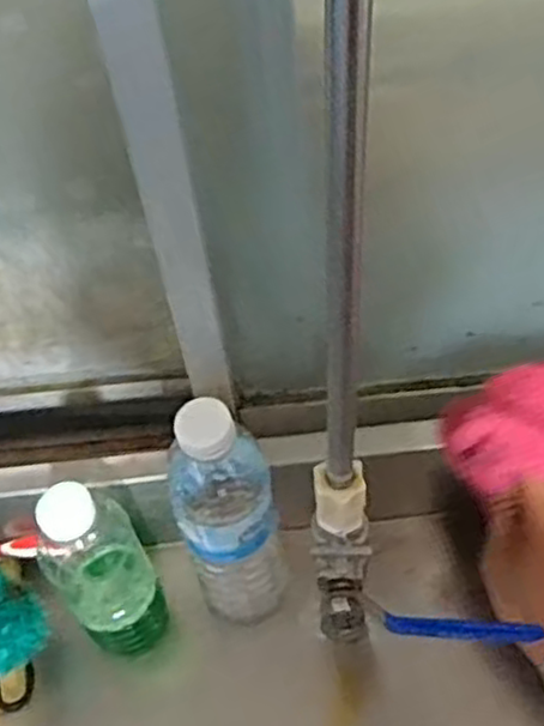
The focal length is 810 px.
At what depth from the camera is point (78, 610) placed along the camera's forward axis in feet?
1.807

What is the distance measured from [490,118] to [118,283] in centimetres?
33.2

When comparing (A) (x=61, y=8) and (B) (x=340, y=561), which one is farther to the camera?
(B) (x=340, y=561)

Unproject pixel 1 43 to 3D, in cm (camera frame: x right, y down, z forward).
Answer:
(-15.0, -17.7, 42.8)

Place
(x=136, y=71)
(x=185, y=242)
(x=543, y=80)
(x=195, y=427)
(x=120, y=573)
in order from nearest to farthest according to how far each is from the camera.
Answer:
(x=136, y=71) → (x=195, y=427) → (x=185, y=242) → (x=120, y=573) → (x=543, y=80)

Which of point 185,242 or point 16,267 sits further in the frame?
point 16,267

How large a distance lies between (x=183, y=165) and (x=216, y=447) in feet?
0.515

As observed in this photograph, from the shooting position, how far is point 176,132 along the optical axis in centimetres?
42.9

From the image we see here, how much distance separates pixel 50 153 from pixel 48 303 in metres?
0.141

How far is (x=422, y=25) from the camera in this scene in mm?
613

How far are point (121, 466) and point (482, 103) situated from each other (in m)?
0.402

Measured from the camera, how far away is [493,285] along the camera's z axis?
22.76 inches

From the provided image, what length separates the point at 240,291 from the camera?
549 mm

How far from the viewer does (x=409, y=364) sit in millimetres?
635

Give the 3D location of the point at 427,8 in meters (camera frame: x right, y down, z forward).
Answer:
(0.122, -0.276, 0.604)

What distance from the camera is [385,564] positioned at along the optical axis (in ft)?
2.090

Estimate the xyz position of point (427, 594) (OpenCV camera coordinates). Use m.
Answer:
(0.114, 0.168, 0.628)

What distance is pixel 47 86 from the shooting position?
1.490 feet

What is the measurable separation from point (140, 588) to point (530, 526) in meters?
0.248

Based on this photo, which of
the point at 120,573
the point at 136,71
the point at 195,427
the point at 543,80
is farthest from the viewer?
the point at 543,80

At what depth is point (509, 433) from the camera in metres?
0.503

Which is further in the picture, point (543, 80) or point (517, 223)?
point (543, 80)

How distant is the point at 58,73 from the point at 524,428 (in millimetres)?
346
